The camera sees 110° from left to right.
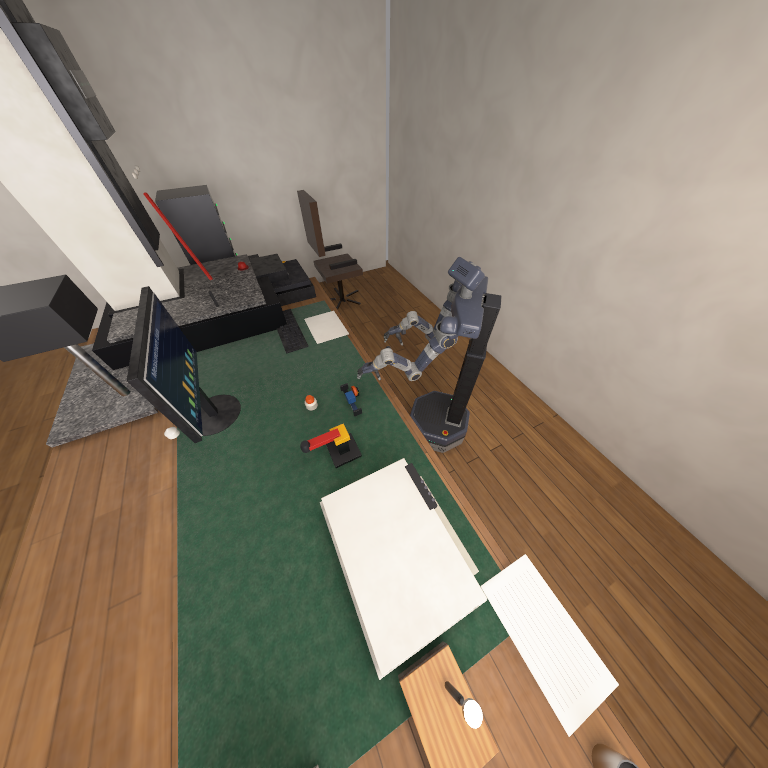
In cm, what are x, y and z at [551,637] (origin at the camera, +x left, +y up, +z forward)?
(-65.1, -98.6, 104.8)

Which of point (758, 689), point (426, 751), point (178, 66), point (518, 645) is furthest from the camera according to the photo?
point (178, 66)

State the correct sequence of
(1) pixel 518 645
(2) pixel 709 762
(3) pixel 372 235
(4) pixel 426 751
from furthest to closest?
(3) pixel 372 235 → (2) pixel 709 762 → (1) pixel 518 645 → (4) pixel 426 751

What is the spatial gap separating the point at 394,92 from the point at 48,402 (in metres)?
5.053

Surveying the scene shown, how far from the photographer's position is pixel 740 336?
4.681 feet

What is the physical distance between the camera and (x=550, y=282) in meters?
2.248

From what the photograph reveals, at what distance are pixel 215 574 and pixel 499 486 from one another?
6.397 feet

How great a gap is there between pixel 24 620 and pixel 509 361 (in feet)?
11.847

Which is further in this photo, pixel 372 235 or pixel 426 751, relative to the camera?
pixel 372 235

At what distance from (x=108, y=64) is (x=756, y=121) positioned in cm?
428.3

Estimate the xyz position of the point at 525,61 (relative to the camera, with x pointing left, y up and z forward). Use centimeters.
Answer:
(-97.9, 223.2, 186.6)

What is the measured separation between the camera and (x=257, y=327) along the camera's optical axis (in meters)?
2.219

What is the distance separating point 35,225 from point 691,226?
17.062 feet

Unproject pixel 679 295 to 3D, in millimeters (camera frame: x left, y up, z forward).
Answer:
(-1733, 519, 1581)

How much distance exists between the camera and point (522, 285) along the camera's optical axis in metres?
2.496

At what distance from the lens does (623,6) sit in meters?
1.396

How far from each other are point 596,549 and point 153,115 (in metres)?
5.163

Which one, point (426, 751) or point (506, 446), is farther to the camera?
point (506, 446)

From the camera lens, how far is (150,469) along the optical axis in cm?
150.7

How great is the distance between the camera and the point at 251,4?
2.325 metres

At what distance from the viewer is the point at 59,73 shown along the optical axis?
1339 mm

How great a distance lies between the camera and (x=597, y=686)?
96.7 cm

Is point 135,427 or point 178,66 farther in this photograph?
point 178,66
